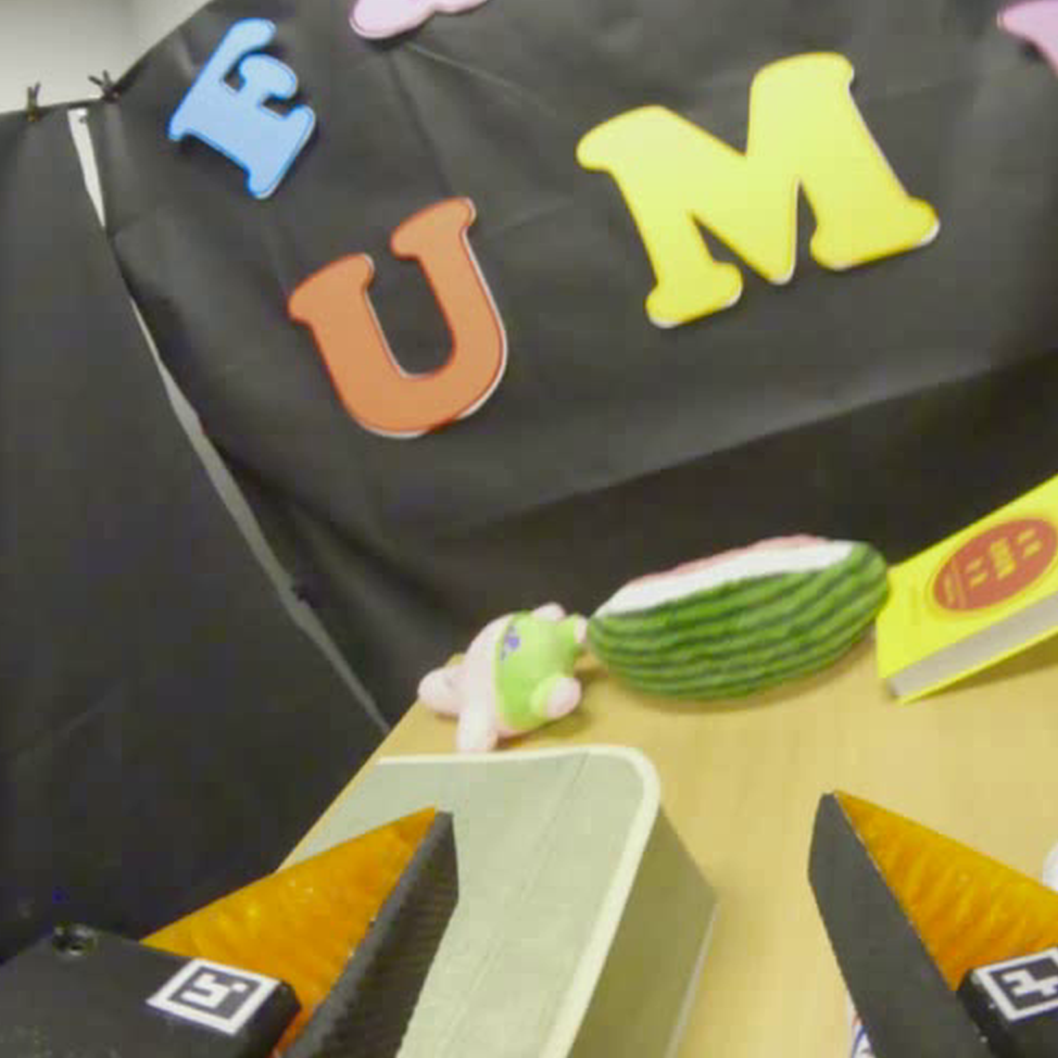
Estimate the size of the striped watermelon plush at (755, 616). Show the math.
True size ≈ 28.2 cm
Opposite edges: (601, 663), (884, 578)
Size in pixels = sqrt((884 - 601)^2 + (663 - 578)^2) = 295 px
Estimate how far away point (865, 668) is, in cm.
62.6
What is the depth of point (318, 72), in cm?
71.5
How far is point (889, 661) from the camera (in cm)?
56.0
